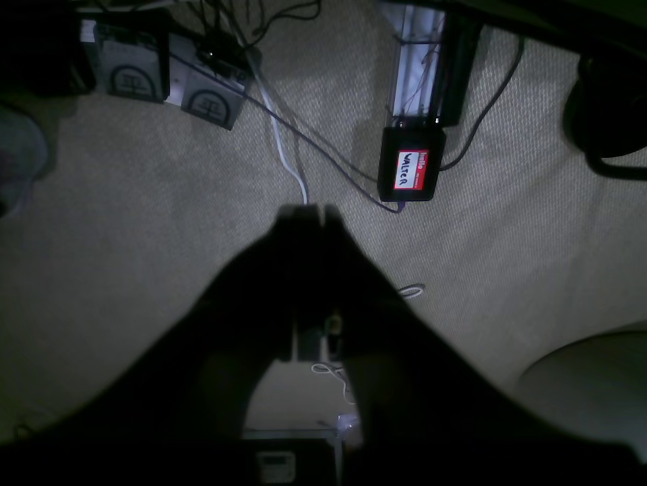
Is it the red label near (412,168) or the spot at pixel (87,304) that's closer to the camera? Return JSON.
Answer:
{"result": "red label near (412,168)"}
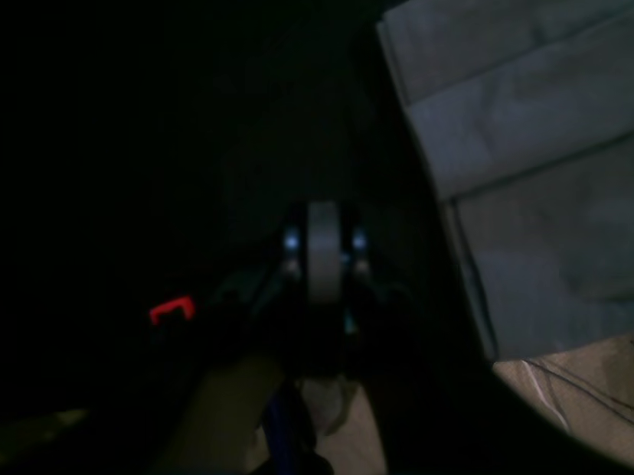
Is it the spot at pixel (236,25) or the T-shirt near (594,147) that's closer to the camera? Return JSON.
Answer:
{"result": "T-shirt near (594,147)"}
